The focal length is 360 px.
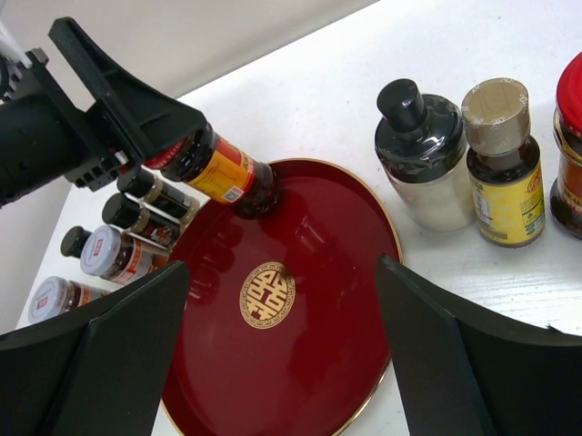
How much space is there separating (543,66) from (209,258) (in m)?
0.40

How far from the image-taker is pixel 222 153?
0.32m

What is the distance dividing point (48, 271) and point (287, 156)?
0.54 m

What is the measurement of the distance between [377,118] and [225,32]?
13.42 inches

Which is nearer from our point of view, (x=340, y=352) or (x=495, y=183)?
(x=495, y=183)

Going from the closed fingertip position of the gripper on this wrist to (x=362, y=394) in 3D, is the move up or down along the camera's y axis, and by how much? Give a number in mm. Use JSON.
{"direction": "down", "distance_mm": 116}

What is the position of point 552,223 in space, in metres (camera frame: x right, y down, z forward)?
(0.195, 0.002, 0.265)

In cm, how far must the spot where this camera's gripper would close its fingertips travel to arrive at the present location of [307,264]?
21.5

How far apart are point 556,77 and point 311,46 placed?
12.47 inches

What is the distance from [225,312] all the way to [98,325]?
32.3 cm

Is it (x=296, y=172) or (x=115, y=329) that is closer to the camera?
(x=115, y=329)

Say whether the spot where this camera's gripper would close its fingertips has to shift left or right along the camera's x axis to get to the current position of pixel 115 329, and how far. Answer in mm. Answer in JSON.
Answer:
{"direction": "left", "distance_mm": 39}

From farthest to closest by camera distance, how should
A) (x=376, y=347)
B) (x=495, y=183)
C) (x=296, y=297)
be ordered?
(x=296, y=297) → (x=376, y=347) → (x=495, y=183)

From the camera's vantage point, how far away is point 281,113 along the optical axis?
19.25 inches

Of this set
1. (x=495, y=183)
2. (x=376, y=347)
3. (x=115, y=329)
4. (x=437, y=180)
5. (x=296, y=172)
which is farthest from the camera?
(x=296, y=172)

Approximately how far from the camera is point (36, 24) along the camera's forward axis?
59.2 cm

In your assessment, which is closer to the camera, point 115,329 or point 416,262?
point 115,329

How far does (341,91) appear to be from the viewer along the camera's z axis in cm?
44.4

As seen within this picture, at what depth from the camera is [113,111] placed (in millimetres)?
236

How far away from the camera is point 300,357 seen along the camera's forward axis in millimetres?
325

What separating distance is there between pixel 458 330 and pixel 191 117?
27.4 cm

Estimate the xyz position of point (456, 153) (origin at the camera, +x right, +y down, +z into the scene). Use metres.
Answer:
(0.103, -0.042, 0.225)

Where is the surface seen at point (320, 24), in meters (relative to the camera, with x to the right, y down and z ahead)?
(0.043, -0.300, 0.541)

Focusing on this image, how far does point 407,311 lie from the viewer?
107 millimetres

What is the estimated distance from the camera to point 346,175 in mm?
359

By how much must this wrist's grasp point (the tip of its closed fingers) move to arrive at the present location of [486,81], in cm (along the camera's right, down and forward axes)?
(10.0, -8.8, 2.4)

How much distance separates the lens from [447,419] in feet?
0.27
